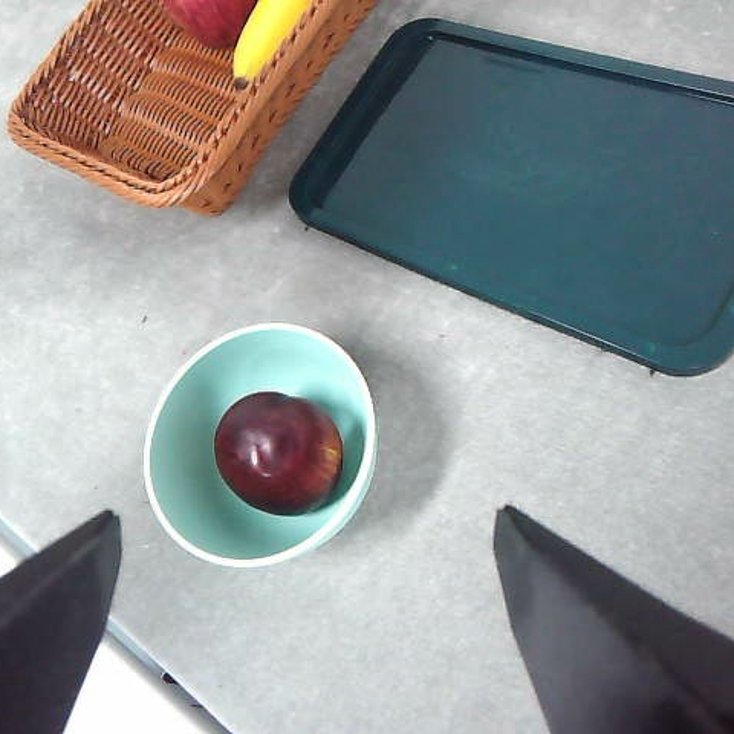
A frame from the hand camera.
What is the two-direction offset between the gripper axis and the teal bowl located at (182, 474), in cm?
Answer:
6.5 cm to the left, then 11.1 cm down
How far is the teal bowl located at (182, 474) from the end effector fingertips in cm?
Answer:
24.7 cm
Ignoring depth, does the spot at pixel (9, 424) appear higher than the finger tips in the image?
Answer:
yes
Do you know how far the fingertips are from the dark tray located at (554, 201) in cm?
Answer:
31.3 cm
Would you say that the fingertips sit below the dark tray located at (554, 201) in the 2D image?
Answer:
yes
